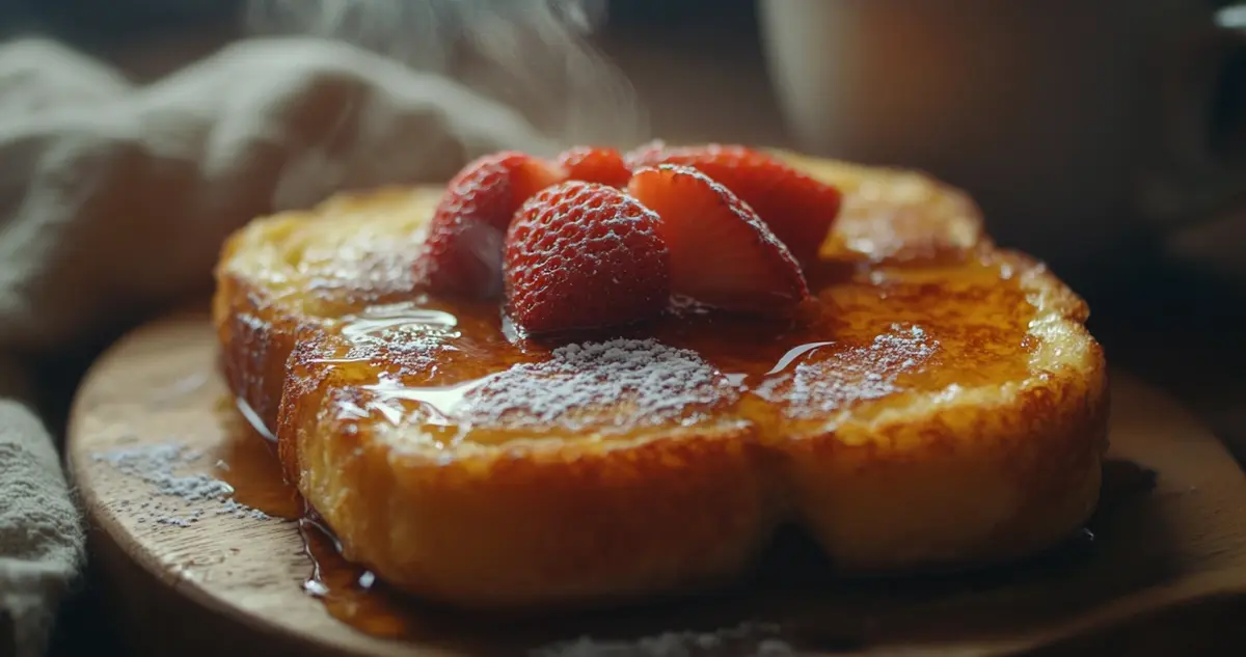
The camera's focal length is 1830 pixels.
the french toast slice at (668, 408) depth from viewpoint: 25 centimetres
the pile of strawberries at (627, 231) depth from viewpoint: 27 centimetres
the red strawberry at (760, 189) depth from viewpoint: 30 centimetres
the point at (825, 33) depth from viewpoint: 37 centimetres
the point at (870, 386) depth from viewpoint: 26 centimetres
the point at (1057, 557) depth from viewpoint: 25 centimetres
